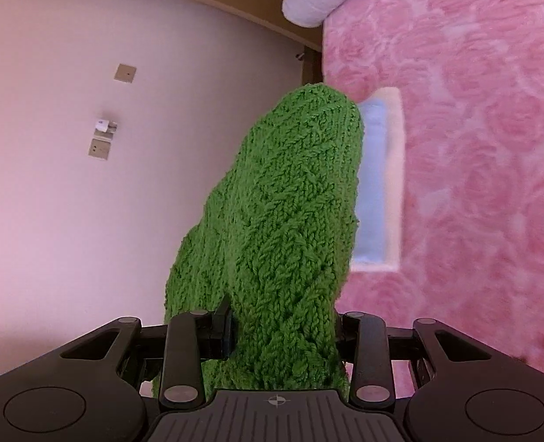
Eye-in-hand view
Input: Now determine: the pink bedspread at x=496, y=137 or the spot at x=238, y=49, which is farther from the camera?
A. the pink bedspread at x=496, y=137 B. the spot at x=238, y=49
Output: B. the spot at x=238, y=49
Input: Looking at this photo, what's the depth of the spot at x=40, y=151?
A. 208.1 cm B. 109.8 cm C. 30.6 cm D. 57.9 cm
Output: B. 109.8 cm
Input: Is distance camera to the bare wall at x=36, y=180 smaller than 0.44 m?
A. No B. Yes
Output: A. No
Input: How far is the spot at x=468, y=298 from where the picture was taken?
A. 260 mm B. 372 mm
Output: B. 372 mm
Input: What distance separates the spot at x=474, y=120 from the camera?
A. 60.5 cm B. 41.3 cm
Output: B. 41.3 cm
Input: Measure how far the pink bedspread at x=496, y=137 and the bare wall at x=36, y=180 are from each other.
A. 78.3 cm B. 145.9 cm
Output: B. 145.9 cm
